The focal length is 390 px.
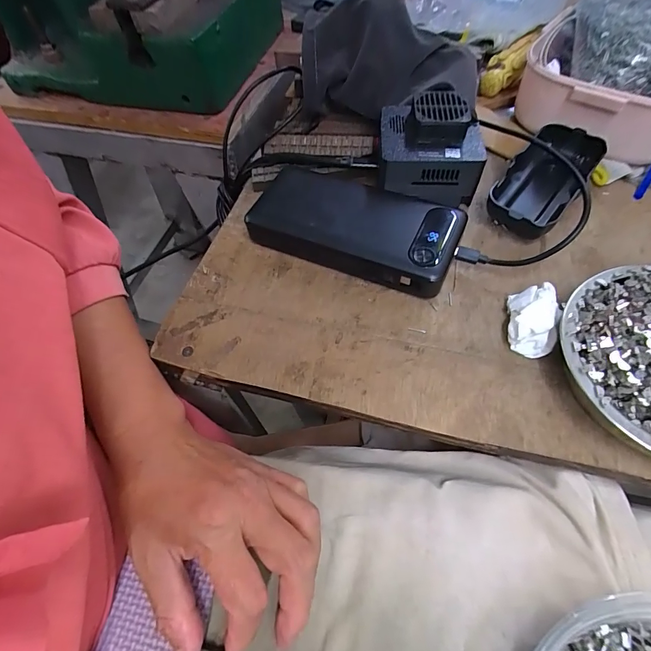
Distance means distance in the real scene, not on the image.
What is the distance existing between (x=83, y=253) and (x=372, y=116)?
0.261 metres

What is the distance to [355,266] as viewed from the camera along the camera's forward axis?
279 millimetres

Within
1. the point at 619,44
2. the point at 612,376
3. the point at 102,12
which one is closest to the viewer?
the point at 612,376

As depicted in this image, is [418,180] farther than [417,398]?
Yes

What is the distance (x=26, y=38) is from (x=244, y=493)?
667mm

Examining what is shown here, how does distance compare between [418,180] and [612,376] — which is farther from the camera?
[418,180]

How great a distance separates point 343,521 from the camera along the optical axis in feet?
0.755

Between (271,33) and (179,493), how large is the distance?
1.851 ft

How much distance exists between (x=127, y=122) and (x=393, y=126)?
1.238 ft

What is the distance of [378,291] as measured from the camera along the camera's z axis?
0.280m

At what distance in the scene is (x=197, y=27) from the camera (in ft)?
1.358

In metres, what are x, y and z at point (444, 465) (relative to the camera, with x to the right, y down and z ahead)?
(0.082, 0.097, 0.270)

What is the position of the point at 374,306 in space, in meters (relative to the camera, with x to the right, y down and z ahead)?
(0.035, -0.013, 0.275)

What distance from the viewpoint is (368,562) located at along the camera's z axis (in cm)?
21.4

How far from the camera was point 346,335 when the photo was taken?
10.32 inches

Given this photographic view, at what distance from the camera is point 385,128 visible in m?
0.297

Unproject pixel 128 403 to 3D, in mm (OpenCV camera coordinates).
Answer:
(-118, 47, 234)

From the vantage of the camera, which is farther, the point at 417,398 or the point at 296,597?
the point at 417,398

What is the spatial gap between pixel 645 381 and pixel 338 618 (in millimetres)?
202

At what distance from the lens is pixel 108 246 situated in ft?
0.931

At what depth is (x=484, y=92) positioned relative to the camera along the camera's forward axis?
0.372m

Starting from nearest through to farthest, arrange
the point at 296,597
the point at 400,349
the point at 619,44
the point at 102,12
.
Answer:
the point at 296,597
the point at 400,349
the point at 619,44
the point at 102,12

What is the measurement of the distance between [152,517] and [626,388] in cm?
25.0
